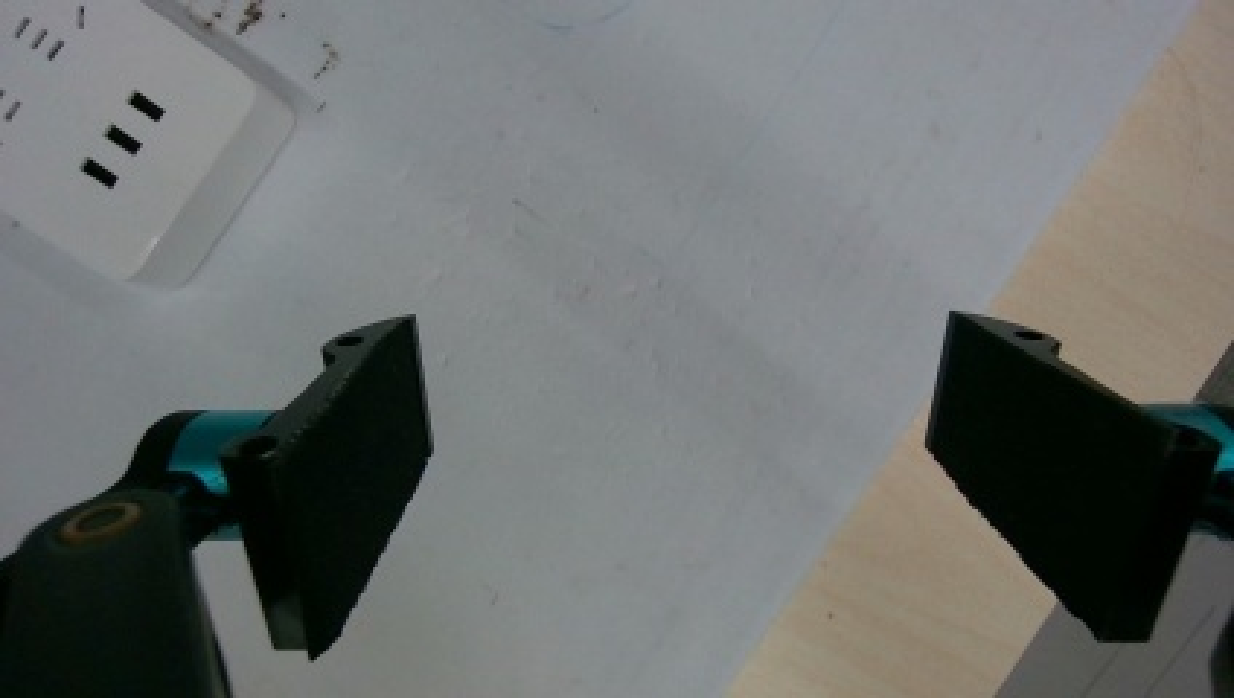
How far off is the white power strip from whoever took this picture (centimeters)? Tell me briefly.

Depth: 21.5 cm.

